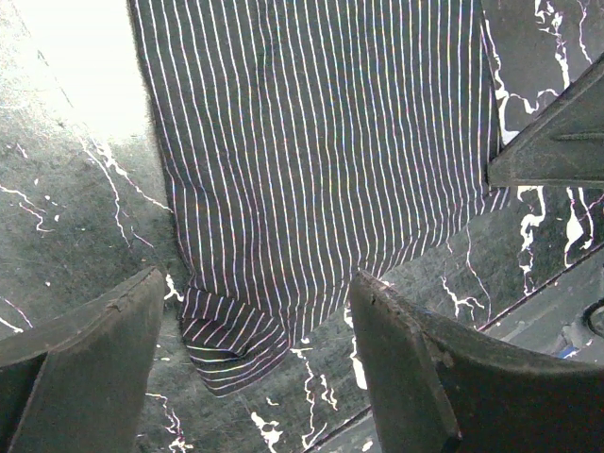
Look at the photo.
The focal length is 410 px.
From this vantage point, how far off is the spot at [294, 423]? Answer: about 236 mm
From this vantage point, how far off is the spot at [427, 109]? Answer: about 217 mm
From this vantage point, how far off is the spot at [230, 80]? Answer: about 180 mm
